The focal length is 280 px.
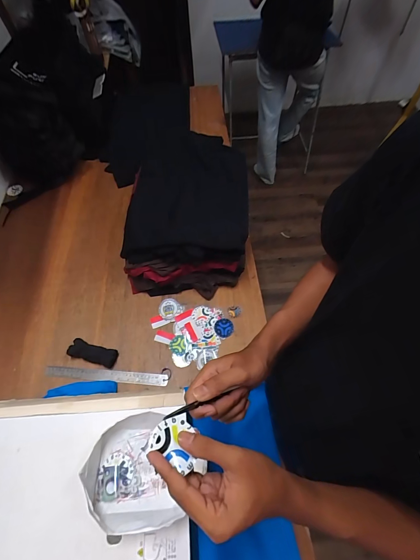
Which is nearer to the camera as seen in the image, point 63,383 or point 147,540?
point 147,540

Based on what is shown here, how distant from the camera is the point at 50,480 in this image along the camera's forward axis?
0.486 metres

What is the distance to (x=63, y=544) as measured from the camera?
44.0 centimetres

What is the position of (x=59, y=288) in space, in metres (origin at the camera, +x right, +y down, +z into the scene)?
(-0.463, 0.027, 0.870)

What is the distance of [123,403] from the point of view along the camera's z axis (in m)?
0.545

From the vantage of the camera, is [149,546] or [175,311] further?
[175,311]

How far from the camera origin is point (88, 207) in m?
1.023

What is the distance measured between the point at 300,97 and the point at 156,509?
2409 millimetres

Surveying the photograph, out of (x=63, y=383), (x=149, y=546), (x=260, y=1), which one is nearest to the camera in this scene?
(x=149, y=546)

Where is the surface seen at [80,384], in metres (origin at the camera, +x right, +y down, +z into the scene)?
(-0.332, 0.270, 0.714)

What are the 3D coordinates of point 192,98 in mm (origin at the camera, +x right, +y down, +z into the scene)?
(-85, -893, 1403)

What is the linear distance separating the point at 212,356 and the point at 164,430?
1.507 feet

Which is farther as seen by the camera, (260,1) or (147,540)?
(260,1)

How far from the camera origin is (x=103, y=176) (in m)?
1.092

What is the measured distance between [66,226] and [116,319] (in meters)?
0.415

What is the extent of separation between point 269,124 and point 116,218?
4.489 feet

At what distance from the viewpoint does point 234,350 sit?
76.0cm

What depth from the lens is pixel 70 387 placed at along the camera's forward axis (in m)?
0.710

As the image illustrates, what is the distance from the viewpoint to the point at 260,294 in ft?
2.784

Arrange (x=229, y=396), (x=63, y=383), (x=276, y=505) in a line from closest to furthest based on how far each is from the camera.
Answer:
(x=276, y=505), (x=229, y=396), (x=63, y=383)

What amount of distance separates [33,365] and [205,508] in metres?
0.678

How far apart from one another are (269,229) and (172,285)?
1.329m

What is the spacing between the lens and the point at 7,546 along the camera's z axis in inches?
17.30
